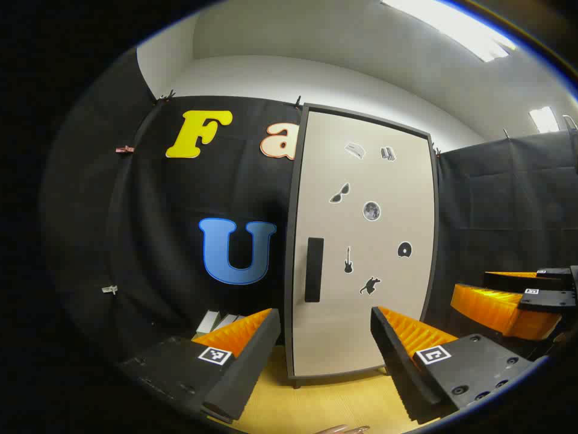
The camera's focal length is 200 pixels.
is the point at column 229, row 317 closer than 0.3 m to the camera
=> no
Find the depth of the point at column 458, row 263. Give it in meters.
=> 0.843 m
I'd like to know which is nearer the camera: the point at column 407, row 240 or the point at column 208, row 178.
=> the point at column 407, row 240
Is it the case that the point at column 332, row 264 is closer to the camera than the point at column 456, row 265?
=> yes
